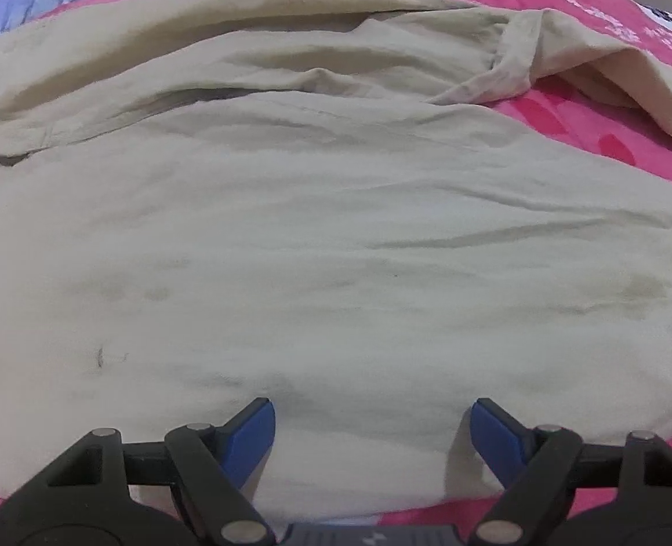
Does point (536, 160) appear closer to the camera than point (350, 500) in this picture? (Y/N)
N

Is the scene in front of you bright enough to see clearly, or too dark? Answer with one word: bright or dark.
Bright

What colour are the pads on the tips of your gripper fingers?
Dark blue

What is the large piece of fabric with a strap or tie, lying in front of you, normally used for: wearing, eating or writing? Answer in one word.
Wearing

